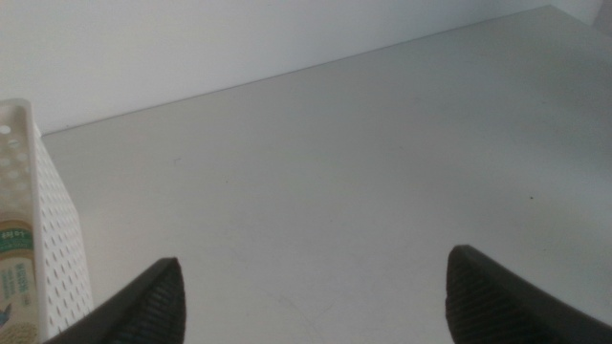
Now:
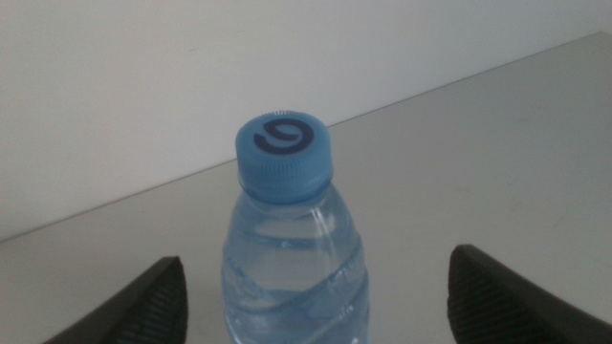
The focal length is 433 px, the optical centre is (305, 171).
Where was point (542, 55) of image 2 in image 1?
[503, 12]
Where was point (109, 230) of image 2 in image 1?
[215, 108]
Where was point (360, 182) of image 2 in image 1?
[358, 89]
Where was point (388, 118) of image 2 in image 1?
[383, 52]
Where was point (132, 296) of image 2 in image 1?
on the gripper
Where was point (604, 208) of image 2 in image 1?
[499, 109]
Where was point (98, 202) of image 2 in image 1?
[207, 93]
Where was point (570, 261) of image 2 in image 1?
[466, 133]
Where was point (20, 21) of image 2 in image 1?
out of view
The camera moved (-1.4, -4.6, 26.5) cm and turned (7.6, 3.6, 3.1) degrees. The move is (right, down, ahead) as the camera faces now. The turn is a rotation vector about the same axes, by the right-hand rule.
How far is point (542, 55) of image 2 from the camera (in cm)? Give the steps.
Match in image 1: (503, 12)
Lens distortion: small
With the camera's turn undone = (503, 12) rotated by (-7.6, -3.6, -3.1) degrees = (457, 69)
Parallax in x = 457 − 542 = -85 px
Pixels from centre = 457 − 305 = 152 px
Depth = (focal length × move right − pixels from centre × move ahead) / parallax = (433 × (-1.4) − 152 × 26.5) / (-85) = (-606.2 − 4028) / (-85) = -4634.2 / (-85) = 54.5 cm
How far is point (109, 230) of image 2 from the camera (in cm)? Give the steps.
Match in image 1: (215, 108)
Lens distortion: small
With the camera's turn undone = (215, 108) rotated by (-7.6, -3.6, -3.1) degrees = (185, 171)
Parallax in x = 185 − 109 = 76 px
Pixels from centre = 185 − 305 = -120 px
Depth = (focal length × move right − pixels from centre × move ahead) / parallax = (433 × (-1.4) − (-120) × 26.5) / 76 = (-606.2 − (-3180)) / 76 = 2573.8 / 76 = 33.9 cm
